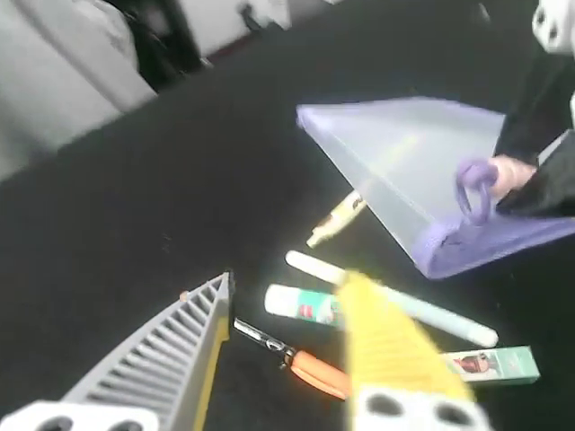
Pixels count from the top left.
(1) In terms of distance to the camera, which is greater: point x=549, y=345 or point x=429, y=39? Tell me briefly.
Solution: I think point x=429, y=39.
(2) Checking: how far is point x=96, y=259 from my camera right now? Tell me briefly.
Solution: The camera is 35.7 cm from point x=96, y=259.
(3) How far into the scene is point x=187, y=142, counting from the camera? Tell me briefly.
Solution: The camera is 42.5 cm from point x=187, y=142.
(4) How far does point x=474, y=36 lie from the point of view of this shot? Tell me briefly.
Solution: Roughly 41.3 cm from the viewpoint.
